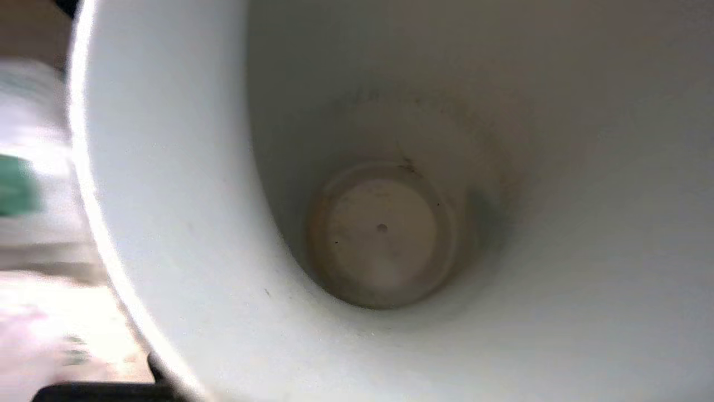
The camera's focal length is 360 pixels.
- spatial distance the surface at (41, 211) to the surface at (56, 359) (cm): 5.8
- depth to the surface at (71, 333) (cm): 14.4
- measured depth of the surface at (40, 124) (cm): 14.6
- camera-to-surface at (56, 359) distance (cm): 13.3
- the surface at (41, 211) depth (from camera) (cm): 14.5
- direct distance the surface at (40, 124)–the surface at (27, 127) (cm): 0.4
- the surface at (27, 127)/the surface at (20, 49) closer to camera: surface at (27, 127)
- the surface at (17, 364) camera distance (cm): 13.1
